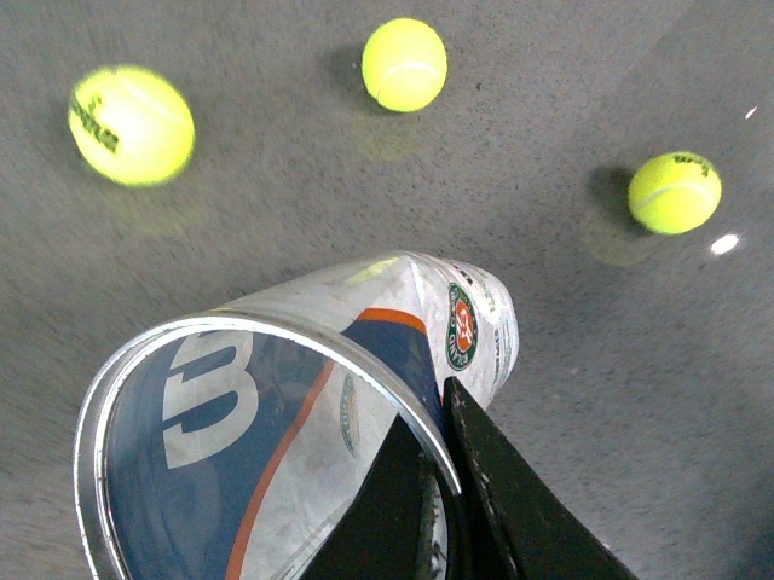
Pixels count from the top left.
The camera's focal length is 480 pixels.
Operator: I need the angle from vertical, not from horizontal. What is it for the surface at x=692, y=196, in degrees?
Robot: 32°
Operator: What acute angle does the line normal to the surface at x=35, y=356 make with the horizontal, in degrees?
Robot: 90°
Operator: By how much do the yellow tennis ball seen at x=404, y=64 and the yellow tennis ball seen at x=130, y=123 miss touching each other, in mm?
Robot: 134mm
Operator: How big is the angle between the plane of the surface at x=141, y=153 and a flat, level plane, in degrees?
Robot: 59°
